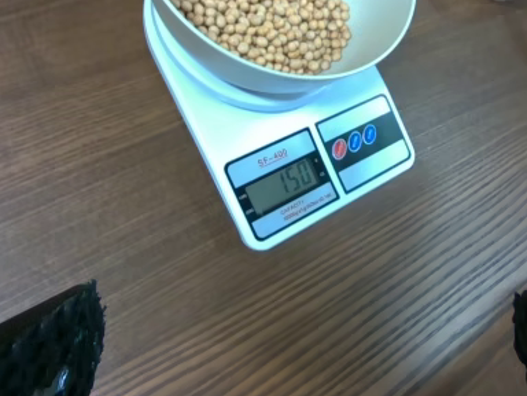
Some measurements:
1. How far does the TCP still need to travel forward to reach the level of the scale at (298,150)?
20.6 centimetres.
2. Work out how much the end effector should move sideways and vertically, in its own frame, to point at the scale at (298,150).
1.4 centimetres left / 6.1 centimetres down.
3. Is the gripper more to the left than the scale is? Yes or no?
No.
